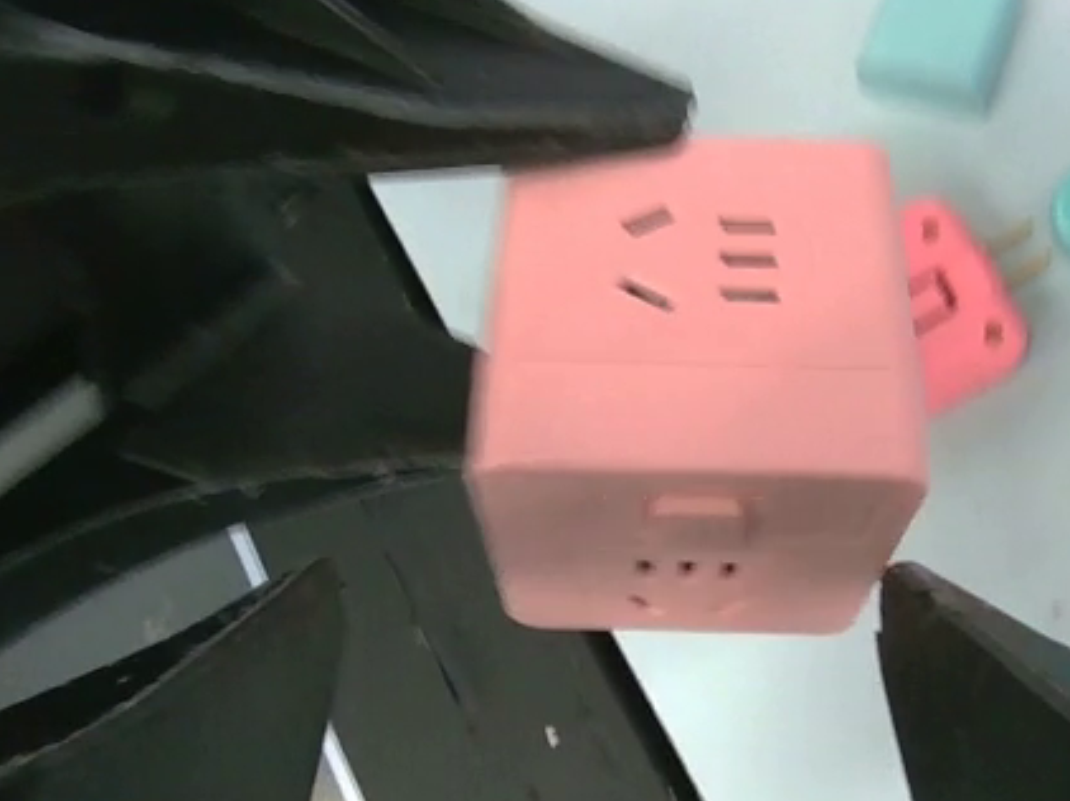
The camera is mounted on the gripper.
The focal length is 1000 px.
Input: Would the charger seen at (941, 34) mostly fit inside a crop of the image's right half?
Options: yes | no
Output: yes
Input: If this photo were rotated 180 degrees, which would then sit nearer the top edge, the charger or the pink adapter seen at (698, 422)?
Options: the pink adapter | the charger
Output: the pink adapter
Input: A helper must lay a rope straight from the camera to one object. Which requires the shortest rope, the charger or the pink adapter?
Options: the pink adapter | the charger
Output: the pink adapter
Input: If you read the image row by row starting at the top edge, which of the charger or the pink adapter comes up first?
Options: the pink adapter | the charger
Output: the charger
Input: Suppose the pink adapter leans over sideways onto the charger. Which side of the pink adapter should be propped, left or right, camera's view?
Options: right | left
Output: right
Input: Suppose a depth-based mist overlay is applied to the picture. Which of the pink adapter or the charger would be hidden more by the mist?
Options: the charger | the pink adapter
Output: the charger
